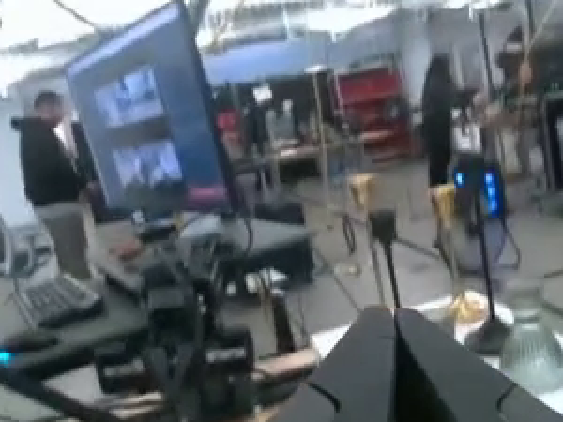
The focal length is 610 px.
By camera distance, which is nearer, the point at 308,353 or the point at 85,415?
the point at 85,415

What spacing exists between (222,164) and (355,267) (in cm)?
333.5

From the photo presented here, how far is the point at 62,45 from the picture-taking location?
4329 mm

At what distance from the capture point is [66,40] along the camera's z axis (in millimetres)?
4321

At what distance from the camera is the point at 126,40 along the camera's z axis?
1.379 metres

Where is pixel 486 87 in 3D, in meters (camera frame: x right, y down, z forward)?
(1.690, -1.016, 4.889)

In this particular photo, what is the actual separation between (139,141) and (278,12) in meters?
3.526

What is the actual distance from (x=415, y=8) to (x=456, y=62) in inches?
21.46

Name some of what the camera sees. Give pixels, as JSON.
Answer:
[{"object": "holders", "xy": [453, 263]}]

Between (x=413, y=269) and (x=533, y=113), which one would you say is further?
(x=533, y=113)

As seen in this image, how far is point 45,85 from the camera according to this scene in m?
4.369

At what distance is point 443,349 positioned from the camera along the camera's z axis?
0.082 meters

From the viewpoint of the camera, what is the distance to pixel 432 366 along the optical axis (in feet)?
0.252

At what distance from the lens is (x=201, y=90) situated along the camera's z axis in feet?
3.966

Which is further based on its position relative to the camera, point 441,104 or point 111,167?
point 441,104

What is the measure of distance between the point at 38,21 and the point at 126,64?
3309 millimetres

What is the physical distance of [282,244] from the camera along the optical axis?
144.0 cm

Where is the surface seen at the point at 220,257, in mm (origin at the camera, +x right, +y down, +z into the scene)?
(-104, 83, 1079)
